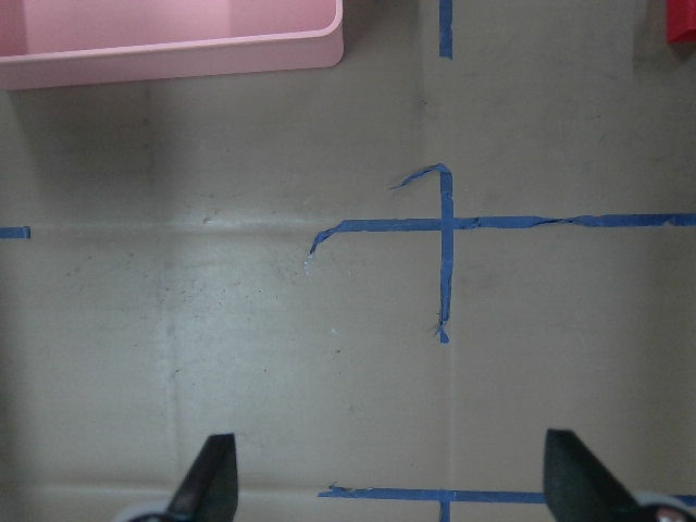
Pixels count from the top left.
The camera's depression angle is 82°.
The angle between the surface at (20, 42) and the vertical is 82°.
